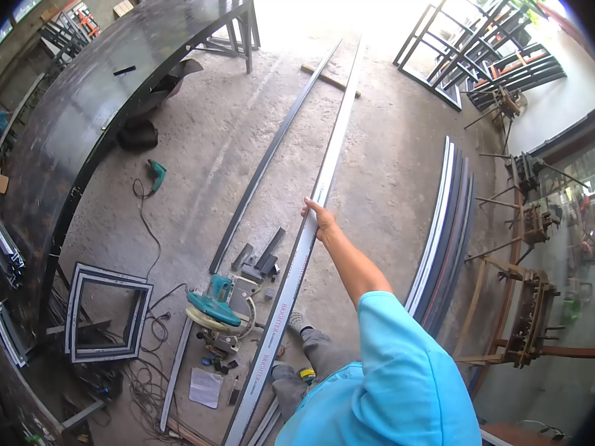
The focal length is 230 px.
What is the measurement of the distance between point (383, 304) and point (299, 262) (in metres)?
0.320

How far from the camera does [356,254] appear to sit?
49.0 cm

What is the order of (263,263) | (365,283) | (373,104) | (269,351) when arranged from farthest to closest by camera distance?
(373,104)
(263,263)
(269,351)
(365,283)

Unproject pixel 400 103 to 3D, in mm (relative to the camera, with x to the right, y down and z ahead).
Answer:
(1025, -1187, 1880)

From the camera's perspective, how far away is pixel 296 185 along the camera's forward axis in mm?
1514

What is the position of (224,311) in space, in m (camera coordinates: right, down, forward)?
(-0.298, 0.363, 0.858)

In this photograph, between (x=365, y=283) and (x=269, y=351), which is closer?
(x=365, y=283)

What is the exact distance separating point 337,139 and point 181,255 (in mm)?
1130

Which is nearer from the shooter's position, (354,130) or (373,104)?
(354,130)

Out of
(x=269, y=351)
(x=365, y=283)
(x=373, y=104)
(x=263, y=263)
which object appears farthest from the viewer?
(x=373, y=104)

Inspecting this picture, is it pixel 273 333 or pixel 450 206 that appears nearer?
pixel 273 333

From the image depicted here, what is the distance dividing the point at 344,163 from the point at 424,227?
78.9 cm

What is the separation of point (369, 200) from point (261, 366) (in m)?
1.300

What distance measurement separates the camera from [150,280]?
1216 millimetres

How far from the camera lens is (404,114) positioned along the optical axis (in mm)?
1872

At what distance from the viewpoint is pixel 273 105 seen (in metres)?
1.623

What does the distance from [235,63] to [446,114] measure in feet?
7.495

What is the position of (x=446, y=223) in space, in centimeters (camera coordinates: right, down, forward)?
(121.6, -0.6, 158.3)

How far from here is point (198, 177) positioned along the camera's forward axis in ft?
4.644

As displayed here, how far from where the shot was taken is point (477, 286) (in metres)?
1.369

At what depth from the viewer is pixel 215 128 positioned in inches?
60.21

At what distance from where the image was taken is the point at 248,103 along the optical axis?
5.305 ft

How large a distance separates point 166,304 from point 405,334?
4.642ft
